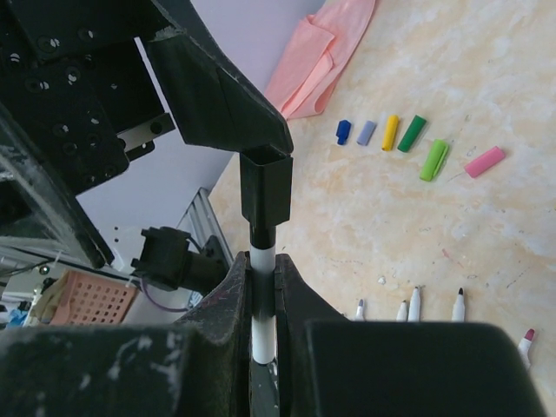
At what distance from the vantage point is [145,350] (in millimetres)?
32

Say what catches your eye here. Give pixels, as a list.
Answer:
- slim white pen barrel [262,330]

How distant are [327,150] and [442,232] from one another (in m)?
0.226

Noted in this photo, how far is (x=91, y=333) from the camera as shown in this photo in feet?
0.109

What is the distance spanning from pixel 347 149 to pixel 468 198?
0.189m

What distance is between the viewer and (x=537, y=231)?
0.246 metres

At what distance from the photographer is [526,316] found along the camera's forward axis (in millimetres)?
232

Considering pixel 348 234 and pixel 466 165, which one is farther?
pixel 348 234

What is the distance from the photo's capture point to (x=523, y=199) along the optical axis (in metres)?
0.261

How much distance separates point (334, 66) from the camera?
553 millimetres

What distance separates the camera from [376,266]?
1.139ft

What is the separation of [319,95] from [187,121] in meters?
0.427

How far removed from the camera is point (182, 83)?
139 mm

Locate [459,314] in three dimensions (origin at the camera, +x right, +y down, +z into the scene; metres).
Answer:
(0.140, 0.080, 0.261)

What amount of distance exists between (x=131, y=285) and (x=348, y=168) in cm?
72.4

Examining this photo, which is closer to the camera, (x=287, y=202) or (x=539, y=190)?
(x=287, y=202)

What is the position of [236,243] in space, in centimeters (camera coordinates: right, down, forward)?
(-7.2, 5.7, 59.9)

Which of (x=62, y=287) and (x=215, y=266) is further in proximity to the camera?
(x=62, y=287)
